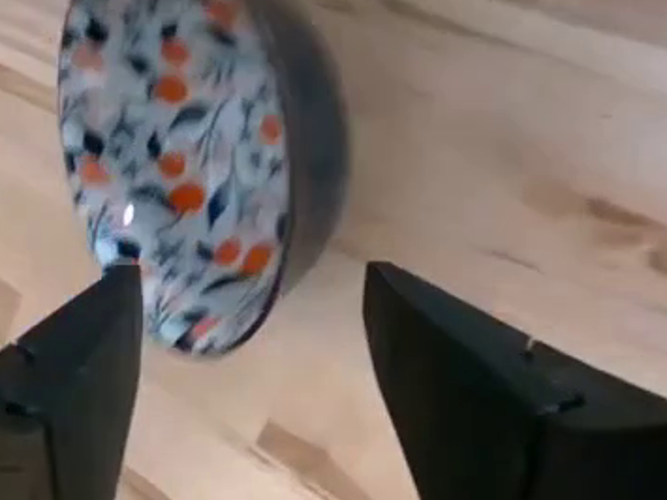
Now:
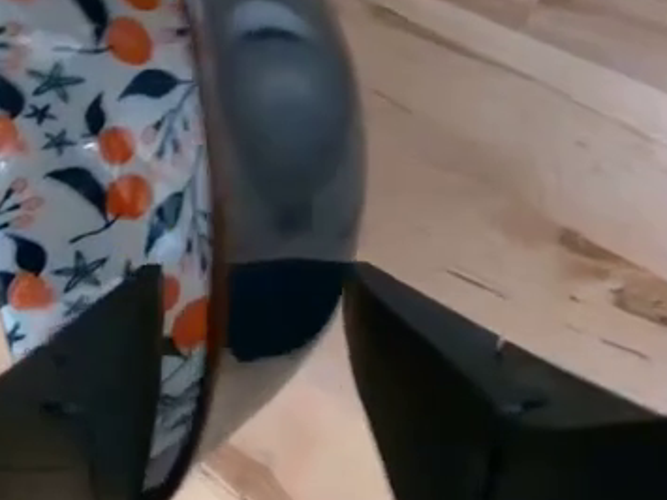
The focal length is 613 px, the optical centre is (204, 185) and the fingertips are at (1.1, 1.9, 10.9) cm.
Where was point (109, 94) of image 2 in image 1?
[162, 127]
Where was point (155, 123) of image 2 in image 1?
[197, 141]
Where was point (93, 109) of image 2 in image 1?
[152, 141]
